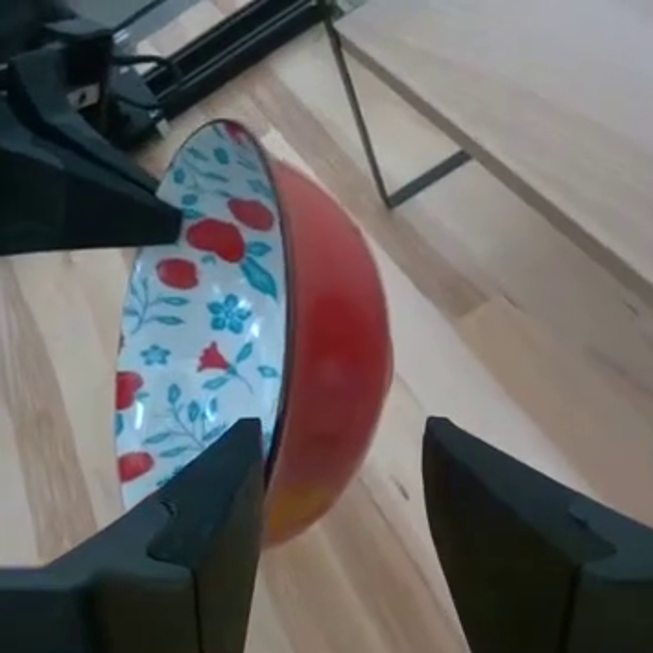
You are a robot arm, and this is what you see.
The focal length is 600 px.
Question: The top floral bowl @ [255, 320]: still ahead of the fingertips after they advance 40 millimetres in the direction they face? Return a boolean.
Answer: true

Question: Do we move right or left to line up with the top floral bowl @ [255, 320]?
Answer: left

